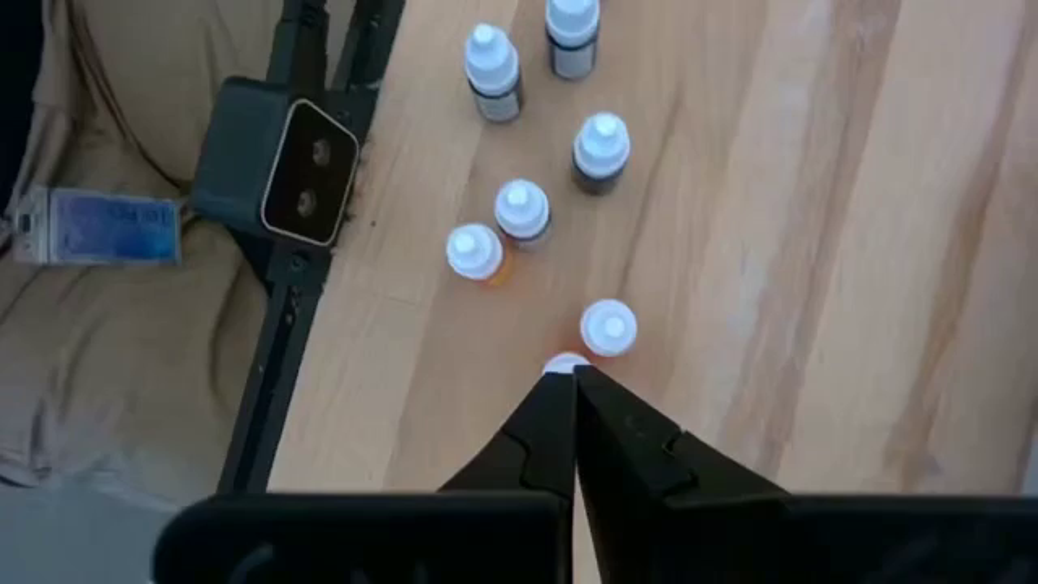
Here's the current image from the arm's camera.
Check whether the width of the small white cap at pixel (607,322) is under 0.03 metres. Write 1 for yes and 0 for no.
1
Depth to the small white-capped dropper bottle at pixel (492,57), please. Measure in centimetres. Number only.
16.1
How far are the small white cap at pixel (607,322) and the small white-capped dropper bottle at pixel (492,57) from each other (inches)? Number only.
3.5
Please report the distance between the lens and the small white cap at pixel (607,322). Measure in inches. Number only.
6.2
